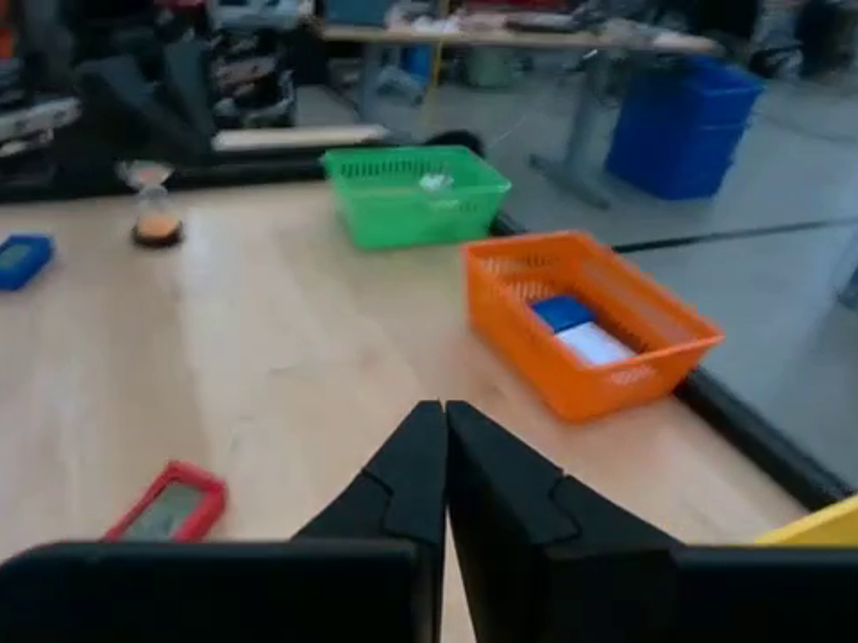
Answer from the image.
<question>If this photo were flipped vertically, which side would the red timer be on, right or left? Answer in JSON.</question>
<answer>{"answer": "left"}</answer>
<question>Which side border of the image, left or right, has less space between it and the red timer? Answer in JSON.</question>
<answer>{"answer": "left"}</answer>
